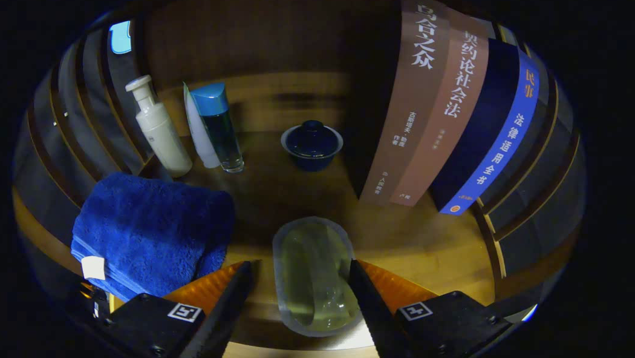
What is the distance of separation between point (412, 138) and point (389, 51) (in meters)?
0.087

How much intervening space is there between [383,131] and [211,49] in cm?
27.4

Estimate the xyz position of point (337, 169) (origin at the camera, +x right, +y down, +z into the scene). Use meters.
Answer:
(0.027, -0.014, 0.270)

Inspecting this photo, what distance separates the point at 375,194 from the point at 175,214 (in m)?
0.204

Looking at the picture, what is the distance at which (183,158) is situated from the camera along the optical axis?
0.790ft

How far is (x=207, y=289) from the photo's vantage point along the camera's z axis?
8.6 cm

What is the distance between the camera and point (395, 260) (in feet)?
0.584

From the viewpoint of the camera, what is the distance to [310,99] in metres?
0.281

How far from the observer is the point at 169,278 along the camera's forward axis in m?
0.097

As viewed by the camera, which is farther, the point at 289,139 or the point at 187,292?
the point at 289,139

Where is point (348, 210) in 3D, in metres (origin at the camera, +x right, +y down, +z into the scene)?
(0.035, 0.041, 0.223)

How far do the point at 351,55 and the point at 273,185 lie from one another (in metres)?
0.236

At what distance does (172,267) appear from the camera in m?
0.104

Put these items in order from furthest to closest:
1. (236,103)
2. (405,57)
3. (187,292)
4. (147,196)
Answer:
1. (236,103)
2. (147,196)
3. (405,57)
4. (187,292)

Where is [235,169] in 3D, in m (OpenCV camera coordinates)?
(-0.113, -0.015, 0.257)

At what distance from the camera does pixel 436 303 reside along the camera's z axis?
6.1 centimetres

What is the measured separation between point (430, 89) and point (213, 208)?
0.210 m

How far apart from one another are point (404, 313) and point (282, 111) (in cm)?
31.8

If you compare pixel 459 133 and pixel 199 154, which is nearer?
pixel 459 133

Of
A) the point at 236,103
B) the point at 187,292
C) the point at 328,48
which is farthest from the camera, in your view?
the point at 236,103

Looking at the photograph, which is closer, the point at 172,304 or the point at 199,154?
the point at 172,304

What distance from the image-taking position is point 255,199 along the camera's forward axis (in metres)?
0.229

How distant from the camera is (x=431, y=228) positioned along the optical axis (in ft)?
0.676
